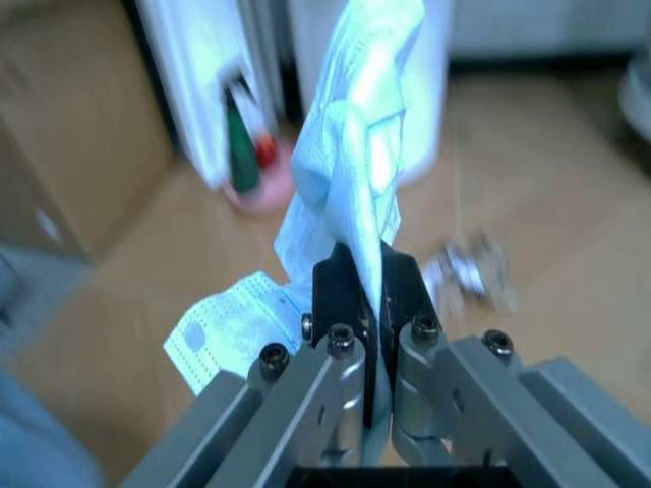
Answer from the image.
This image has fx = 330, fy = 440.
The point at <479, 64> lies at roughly 1056 mm from the camera.
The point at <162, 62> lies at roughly 785 mm from the camera.
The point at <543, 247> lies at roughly 614 mm from the camera.
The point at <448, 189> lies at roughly 752 mm from the camera.
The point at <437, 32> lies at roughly 630 mm from the camera.
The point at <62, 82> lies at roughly 645 mm from the camera.
